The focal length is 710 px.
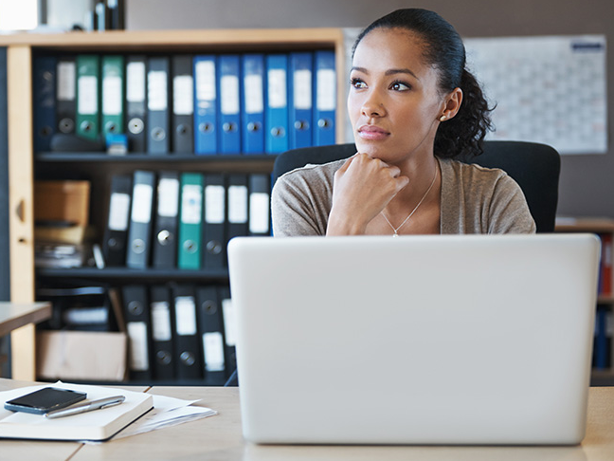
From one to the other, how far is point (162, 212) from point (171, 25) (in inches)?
40.3

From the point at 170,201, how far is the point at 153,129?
0.28 meters

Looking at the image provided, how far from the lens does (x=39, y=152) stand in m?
2.68

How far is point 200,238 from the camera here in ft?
8.71

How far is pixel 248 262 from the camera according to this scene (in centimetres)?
69

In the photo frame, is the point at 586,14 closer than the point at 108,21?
No

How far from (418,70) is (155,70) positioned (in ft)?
4.94

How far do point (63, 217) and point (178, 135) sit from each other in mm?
576

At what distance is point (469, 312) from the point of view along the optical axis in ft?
2.24

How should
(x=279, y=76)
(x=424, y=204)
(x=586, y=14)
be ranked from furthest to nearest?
(x=586, y=14)
(x=279, y=76)
(x=424, y=204)

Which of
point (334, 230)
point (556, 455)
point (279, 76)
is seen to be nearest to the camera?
point (556, 455)

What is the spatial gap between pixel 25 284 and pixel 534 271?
2344 millimetres

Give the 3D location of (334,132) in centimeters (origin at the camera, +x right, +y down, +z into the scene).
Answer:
(10, -35, 256)

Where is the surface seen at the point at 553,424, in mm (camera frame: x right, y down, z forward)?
(251, 197, 723)

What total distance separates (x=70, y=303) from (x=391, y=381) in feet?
7.61

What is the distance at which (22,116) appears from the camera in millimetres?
2605

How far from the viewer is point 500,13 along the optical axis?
319 cm

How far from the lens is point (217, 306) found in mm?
2689

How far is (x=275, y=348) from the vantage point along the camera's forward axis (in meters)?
0.70

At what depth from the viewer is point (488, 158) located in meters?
1.54

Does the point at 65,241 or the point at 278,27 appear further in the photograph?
the point at 278,27

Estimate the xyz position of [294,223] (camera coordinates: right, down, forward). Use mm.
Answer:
(-25, -14, 1371)

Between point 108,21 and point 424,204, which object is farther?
point 108,21
